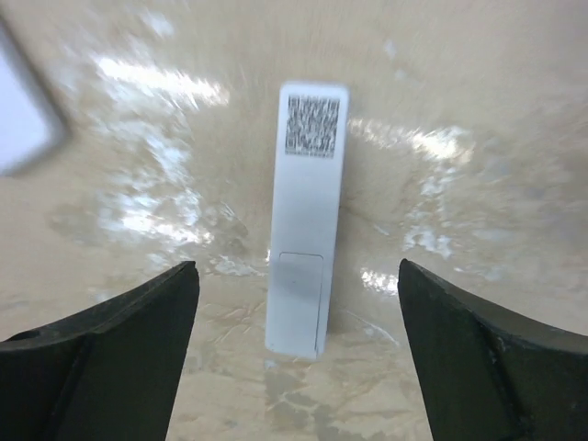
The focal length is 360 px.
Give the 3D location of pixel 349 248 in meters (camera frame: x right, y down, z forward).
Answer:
(0.029, 0.013, 0.217)

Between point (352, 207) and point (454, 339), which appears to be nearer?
point (454, 339)

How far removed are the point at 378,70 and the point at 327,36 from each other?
0.110 feet

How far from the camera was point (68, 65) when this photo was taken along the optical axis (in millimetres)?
206

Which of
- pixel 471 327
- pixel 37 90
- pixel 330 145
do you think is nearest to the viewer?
pixel 471 327

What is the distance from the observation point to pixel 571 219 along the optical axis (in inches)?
8.14

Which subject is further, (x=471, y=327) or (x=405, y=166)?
(x=405, y=166)

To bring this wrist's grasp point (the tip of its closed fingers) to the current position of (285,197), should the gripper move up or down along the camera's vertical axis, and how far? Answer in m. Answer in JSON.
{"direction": "up", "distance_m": 0.032}

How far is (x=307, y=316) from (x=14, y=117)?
0.630 ft

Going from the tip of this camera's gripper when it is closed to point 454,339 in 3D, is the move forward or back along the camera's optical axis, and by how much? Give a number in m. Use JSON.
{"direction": "back", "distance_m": 0.056}

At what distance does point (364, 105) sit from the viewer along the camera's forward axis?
0.201m

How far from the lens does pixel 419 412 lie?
23.5cm

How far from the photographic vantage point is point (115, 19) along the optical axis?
0.655 ft

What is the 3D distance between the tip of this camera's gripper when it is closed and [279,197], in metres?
0.042

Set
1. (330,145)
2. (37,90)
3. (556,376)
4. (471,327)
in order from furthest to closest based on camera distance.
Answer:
(37,90) > (330,145) > (471,327) > (556,376)

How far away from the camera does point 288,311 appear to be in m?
0.188

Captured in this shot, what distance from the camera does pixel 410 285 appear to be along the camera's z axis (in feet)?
0.426

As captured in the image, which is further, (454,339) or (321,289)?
(321,289)

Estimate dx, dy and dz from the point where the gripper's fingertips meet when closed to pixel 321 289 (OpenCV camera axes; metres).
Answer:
(0.011, 0.014, 0.035)

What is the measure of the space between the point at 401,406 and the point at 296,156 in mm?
178

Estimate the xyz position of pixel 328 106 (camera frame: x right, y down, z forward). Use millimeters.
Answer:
(12, -55, 165)

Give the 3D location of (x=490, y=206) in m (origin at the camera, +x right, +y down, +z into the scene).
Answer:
(0.109, -0.012, 0.208)

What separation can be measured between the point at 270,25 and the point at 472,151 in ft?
0.434

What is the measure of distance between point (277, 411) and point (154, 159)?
0.590ft

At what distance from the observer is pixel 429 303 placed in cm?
11.0

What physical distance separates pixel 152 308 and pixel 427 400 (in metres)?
0.088

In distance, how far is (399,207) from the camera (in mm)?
211
